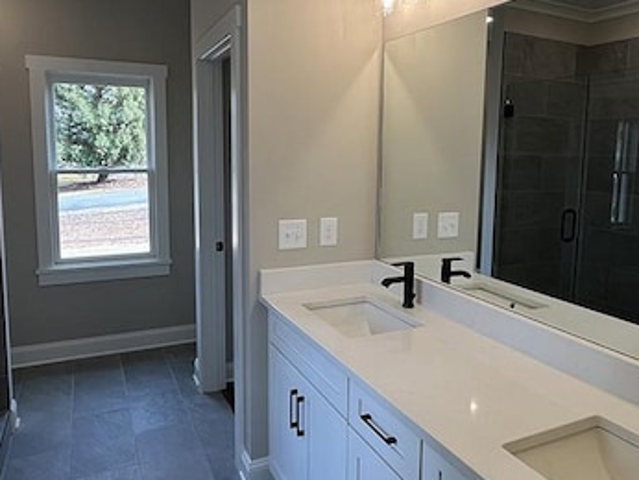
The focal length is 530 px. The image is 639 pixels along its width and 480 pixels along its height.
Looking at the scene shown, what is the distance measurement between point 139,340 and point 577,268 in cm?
341

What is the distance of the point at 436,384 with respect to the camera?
4.98 feet

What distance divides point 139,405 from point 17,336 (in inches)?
46.6

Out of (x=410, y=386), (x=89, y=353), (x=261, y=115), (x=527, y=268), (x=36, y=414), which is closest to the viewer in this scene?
(x=410, y=386)

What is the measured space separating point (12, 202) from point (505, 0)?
3.37 metres

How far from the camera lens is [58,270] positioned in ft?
12.6

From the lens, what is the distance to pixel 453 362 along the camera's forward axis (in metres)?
1.68

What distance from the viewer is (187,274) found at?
13.9 feet

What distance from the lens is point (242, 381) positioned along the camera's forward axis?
258cm

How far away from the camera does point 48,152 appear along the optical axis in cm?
372

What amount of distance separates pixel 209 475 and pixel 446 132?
6.43 feet

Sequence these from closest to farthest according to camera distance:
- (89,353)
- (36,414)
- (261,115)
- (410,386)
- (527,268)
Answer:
1. (410,386)
2. (527,268)
3. (261,115)
4. (36,414)
5. (89,353)

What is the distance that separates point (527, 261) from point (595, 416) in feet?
2.06

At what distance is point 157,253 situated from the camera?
4154 millimetres

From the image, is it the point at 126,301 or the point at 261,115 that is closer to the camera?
the point at 261,115

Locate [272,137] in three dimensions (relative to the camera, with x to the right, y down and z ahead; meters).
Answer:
(-0.20, -0.45, 2.28)

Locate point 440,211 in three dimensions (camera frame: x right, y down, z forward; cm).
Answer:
(52, -13, 225)

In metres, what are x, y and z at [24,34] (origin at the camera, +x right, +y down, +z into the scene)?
(-1.95, -1.38, 3.52)

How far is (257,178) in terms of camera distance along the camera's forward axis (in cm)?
230

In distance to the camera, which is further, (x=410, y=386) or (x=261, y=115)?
(x=261, y=115)

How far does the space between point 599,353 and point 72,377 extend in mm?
3363

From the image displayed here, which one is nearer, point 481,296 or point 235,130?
point 481,296

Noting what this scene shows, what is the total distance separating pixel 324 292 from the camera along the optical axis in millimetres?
2448
